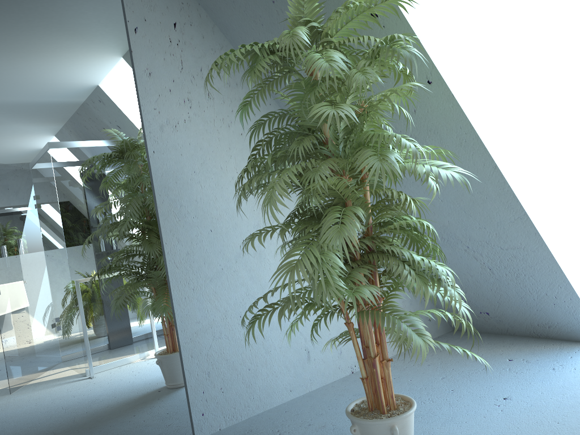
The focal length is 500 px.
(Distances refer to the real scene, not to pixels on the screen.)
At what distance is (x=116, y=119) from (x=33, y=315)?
1036 mm

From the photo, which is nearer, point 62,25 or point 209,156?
point 62,25

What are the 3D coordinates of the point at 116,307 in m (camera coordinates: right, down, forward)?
(-0.86, 0.45, 2.49)

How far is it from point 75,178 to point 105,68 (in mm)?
605

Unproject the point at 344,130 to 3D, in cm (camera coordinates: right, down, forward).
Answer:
(21, -34, 195)

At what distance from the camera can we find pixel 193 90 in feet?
9.36

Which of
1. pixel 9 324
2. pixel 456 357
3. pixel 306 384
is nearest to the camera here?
pixel 9 324

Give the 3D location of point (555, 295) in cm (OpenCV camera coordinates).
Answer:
(159, 47, 301)

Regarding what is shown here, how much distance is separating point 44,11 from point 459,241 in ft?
8.64

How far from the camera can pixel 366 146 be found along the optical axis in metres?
1.86

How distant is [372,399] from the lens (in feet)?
6.73

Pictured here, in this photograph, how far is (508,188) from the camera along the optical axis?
8.62 feet

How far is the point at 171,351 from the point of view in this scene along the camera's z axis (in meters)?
2.63

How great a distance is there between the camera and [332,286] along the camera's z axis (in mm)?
1621

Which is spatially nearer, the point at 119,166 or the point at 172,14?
the point at 119,166

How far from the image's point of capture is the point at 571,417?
7.25 feet

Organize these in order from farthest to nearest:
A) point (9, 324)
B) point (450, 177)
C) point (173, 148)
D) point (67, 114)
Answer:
point (173, 148), point (67, 114), point (9, 324), point (450, 177)

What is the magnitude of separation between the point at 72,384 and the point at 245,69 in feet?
6.51

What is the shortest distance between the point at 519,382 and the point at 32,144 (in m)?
2.75

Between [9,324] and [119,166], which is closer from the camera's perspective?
[9,324]

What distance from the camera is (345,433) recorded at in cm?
243

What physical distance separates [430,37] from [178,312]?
1.86 metres

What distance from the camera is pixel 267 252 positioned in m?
3.03
